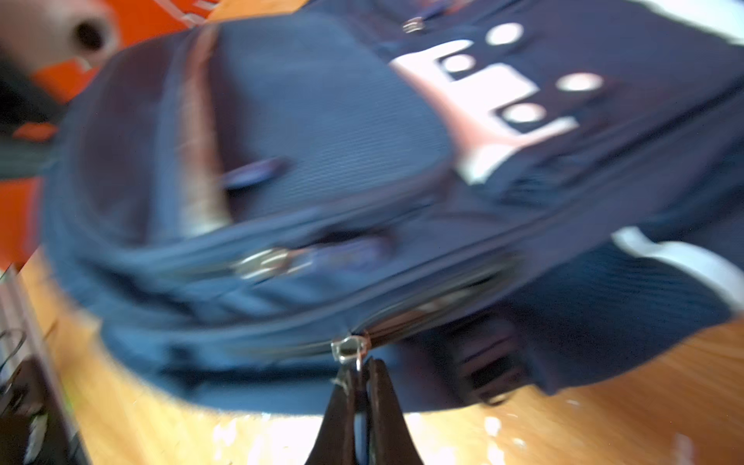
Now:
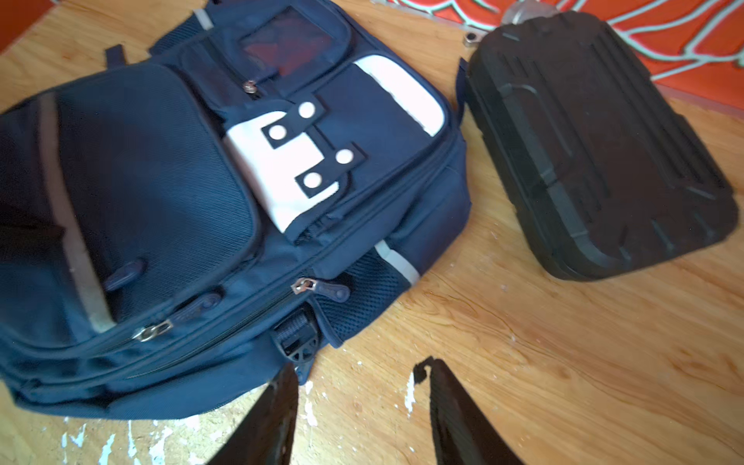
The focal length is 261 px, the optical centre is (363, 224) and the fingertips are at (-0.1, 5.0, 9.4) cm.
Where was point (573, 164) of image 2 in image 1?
out of view
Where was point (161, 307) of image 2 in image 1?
[297, 321]
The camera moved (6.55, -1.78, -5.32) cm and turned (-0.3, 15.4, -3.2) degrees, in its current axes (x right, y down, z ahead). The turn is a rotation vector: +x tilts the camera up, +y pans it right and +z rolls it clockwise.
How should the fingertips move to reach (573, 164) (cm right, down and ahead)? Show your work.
In image 1: out of view, so can't triangulate
Depth by eye ~ 21.6 cm
Right of the camera ~ 17.5 cm
Down from the camera ~ -4.6 cm
From the fingertips = (right, down, depth) - fingertips = (17.5, -4.6, 21.6) - (-0.1, 5.0, 9.4) = (17.6, -9.6, 12.2) cm
Is that point where the fingertips would close? no
